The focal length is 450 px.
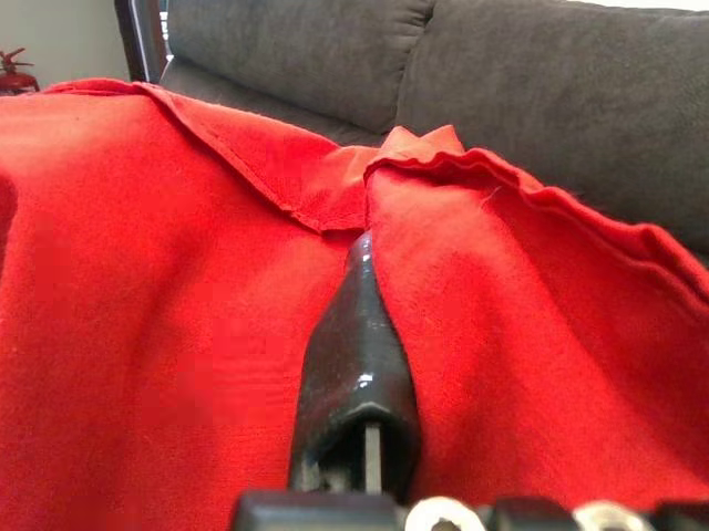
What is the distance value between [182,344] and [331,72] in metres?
0.664

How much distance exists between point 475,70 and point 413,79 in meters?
0.099

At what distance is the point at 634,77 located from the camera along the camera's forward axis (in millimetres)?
419

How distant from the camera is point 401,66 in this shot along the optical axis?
0.615 m

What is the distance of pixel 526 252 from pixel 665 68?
0.464 meters

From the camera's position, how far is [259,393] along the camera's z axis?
0.257 feet

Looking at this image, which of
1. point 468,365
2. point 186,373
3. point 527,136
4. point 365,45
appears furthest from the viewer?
point 365,45

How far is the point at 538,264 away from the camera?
2.41 inches

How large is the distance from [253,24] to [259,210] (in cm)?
75.8

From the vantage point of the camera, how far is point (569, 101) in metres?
0.453

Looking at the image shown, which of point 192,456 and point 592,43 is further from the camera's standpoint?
point 592,43

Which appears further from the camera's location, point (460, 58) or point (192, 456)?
point (460, 58)

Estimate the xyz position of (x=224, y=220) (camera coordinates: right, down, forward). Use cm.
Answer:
(-3.0, -0.9, 10.4)

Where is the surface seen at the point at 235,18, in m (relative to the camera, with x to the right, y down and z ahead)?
(-0.203, -0.416, 0.779)

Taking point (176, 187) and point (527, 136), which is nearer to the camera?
point (176, 187)

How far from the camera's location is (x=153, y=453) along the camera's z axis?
0.072m

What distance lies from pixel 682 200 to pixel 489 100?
0.723 feet

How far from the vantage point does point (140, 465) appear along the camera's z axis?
0.070m

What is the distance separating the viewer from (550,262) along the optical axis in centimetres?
6.0

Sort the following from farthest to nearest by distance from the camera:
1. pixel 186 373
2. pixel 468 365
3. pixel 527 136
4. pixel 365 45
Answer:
pixel 365 45, pixel 527 136, pixel 186 373, pixel 468 365

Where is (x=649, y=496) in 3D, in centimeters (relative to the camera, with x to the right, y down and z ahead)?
(4.1, 3.3, 6.2)

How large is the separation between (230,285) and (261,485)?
0.128 feet

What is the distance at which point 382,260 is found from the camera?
0.224 ft
